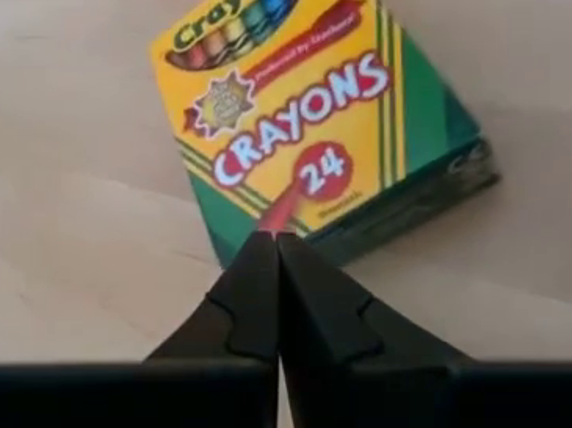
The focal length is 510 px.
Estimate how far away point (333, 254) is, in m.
0.135
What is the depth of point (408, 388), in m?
0.046
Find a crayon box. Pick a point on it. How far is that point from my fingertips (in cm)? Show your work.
Where the fingertips would meet: at (280, 256), depth: about 10.9 cm
Crayon box: at (333, 146), depth: about 12.8 cm
Forward = object depth - fingertip depth = 12.8 - 10.9 = 1.9 cm
Right of the fingertips: about 1.5 cm
Down from the fingertips: about -2.4 cm
Straight-line distance = sqrt(forward^2 + right^2 + down^2) = sqrt(1.9^2 + 1.5^2 + (-2.4)^2) = 3.4 cm
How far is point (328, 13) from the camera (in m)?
0.145
